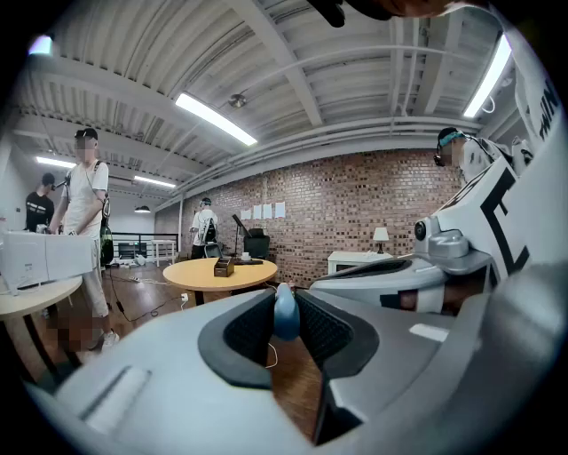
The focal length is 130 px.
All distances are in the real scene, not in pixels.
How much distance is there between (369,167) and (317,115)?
3.790 feet

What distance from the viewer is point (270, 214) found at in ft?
8.748

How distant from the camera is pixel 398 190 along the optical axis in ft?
5.407

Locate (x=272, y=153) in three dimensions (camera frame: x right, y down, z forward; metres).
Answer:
(-0.216, -1.394, 2.385)

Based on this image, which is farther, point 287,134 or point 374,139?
point 287,134

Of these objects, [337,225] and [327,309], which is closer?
[327,309]

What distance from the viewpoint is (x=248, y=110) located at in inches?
68.62

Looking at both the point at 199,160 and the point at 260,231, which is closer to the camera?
the point at 260,231

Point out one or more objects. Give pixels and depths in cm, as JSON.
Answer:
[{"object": "box", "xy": [223, 267], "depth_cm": 91.5}, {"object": "knife", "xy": [286, 313], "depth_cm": 8.5}]

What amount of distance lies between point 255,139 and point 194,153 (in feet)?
7.086

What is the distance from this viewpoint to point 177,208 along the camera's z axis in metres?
4.440

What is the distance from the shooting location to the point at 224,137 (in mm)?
2194

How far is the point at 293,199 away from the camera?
245.3 centimetres

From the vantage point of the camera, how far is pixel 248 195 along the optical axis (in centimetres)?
297.0

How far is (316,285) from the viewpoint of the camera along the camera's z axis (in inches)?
4.08

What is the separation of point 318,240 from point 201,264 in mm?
1736

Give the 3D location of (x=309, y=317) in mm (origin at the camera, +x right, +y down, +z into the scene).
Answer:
(18, 63, 79)

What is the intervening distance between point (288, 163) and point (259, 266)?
2.098m
